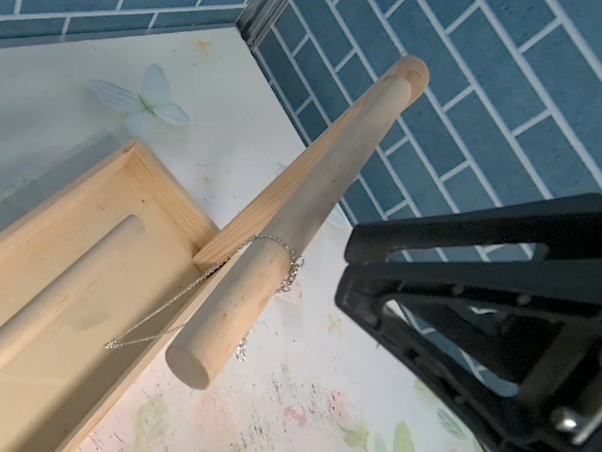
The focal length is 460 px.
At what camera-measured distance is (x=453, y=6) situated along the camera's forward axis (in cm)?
58.5

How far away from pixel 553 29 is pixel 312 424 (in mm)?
418

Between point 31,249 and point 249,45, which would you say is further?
point 249,45

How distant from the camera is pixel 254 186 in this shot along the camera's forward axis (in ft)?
1.831

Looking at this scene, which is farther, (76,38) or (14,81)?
(76,38)

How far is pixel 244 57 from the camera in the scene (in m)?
0.649

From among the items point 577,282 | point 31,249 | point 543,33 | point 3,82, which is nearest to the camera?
point 577,282

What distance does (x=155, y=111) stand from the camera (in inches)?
19.85

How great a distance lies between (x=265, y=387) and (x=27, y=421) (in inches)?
9.05

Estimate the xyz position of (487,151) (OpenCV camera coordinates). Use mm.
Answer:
(189, -71, 600)

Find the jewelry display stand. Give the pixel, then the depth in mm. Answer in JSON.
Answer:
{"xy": [57, 420], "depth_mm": 305}

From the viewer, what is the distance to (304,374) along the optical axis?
49.2cm

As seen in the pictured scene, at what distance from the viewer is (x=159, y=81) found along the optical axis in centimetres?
52.8

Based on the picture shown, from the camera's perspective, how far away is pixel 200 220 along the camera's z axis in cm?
44.7

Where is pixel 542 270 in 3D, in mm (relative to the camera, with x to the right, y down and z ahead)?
(65, 13, 158)

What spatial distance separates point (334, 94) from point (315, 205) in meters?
0.505

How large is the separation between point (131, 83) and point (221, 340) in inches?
16.81

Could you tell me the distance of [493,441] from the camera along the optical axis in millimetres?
170
